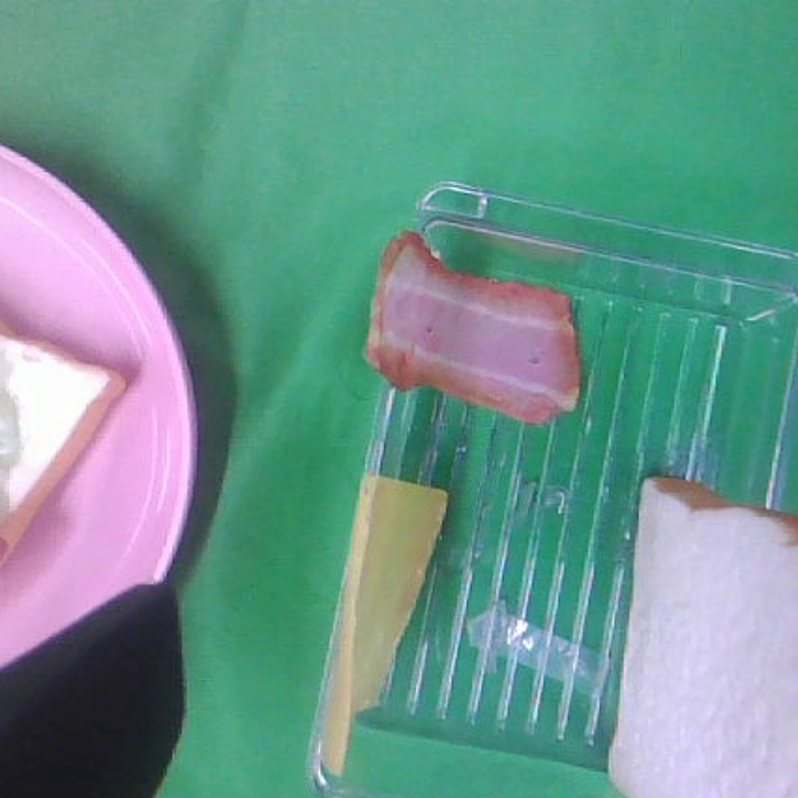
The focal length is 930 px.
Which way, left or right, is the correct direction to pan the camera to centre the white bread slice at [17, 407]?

Left.

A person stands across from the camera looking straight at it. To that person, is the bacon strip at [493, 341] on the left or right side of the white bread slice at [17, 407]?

Left.

